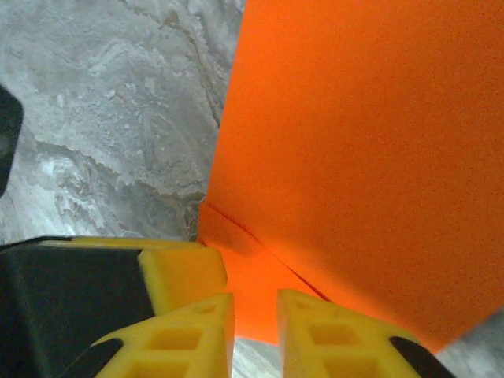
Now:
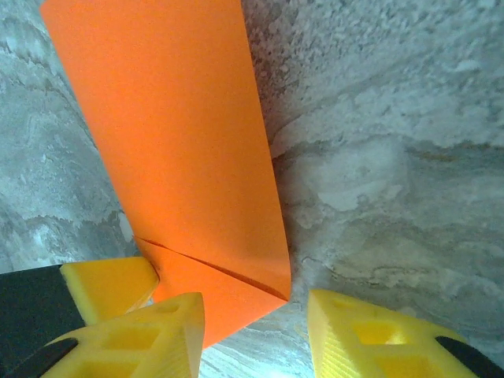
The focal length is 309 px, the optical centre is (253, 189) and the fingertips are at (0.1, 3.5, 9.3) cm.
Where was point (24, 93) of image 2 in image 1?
[120, 12]
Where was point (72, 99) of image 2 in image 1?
[206, 51]
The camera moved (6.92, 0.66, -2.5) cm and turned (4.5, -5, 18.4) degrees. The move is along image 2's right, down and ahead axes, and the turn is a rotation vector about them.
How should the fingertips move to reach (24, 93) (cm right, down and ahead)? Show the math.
Same point in image 1: (120, 12)
Lens distortion: small
Corrected for the turn = (120, 12) rotated by (-4.5, 5, -18.4) degrees = (113, 91)
Disparity in x = 113 - 24 = 89 px
Pixels from centre = 113 - 253 = -140 px
Depth = (focal length · move right - pixels from centre · move ahead) / disparity = (309 · 6.92 - (-140) · (-2.5)) / 89 = (2138.28 - 350) / 89 = 1788.28 / 89 = 20.1 cm
Right of the camera ≈ -15.1 cm
Down from the camera ≈ -6.3 cm
Offset = (right, down, depth) - fingertips = (-15.1, -6.3, 20.1) - (0.1, 3.5, 9.3) = (-15.2, -9.8, 10.8) cm
Between the fingers? no
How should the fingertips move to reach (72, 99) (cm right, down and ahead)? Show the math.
Same point in image 1: (206, 51)
Lens distortion: small
Corrected for the turn = (206, 51) rotated by (-4.5, 5, -18.4) degrees = (198, 97)
Disparity in x = 198 - 72 = 126 px
Pixels from centre = 198 - 253 = -55 px
Depth = (focal length · move right - pixels from centre · move ahead) / disparity = (309 · 6.92 - (-55) · (-2.5)) / 126 = (2138.28 - 137.5) / 126 = 2000.78 / 126 = 15.9 cm
Right of the camera = (x - centre x) · depth / focal length = (72 - 253) · 15.9 / 309 = -9.3 cm
Down from the camera = (y - centre y) · depth / focal length = (99 - 189) · 15.9 / 309 = -4.6 cm
Offset = (right, down, depth) - fingertips = (-9.3, -4.6, 15.9) - (0.1, 3.5, 9.3) = (-9.4, -8.1, 6.6) cm
Between the fingers? no
